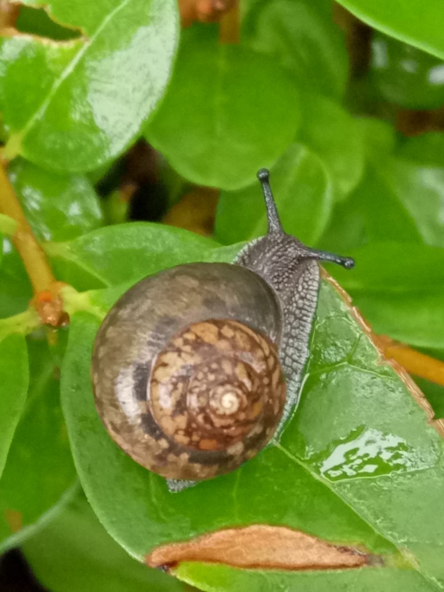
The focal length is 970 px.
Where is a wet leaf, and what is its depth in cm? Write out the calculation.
Position in the image: (224, 112)
Opposite edges: (217, 187), (230, 45)
Apparent span = √((230 − 217)² + (187 − 45)²) = 143 px
Physical span ≈ 1.5 cm
Depth = focal length × physical span / apparent span = 970 × 1.5 / 143 = 10.2 cm
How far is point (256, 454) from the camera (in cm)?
8.9
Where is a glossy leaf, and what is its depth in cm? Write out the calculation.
Position in the image: (125, 253)
Opposite edges: (52, 263), (231, 247)
Apparent span = √((231 − 52)² + (263 − 247)²) = 180 px
Physical span ≈ 1.8 cm
Depth = focal length × physical span / apparent span = 970 × 1.8 / 180 = 9.7 cm
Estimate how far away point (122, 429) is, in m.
0.09
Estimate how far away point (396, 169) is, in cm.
11.7
